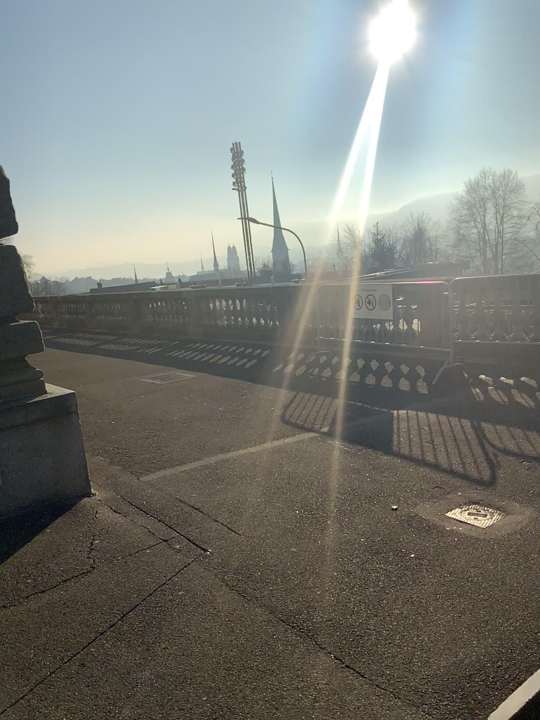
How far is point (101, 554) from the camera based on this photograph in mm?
3166

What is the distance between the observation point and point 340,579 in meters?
2.77

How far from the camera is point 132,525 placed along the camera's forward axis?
11.4 feet

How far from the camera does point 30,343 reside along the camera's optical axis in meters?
3.89

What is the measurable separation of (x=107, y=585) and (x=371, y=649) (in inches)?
51.7

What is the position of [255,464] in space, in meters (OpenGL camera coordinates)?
(-0.10, -0.83, -4.42)

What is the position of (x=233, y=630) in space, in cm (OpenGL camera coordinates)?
(-14, -114, -244)

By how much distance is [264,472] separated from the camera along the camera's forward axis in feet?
13.8

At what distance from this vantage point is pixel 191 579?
287 centimetres

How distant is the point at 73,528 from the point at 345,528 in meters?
1.58

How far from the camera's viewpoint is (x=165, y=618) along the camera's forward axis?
2.55 m

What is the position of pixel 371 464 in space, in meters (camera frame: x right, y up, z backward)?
(0.75, -0.82, -4.34)

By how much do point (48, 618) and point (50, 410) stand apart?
158cm

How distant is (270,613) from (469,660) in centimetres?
82

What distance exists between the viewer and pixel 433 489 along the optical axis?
12.2 ft

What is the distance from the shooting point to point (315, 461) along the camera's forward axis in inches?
173

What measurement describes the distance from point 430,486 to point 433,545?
79 centimetres
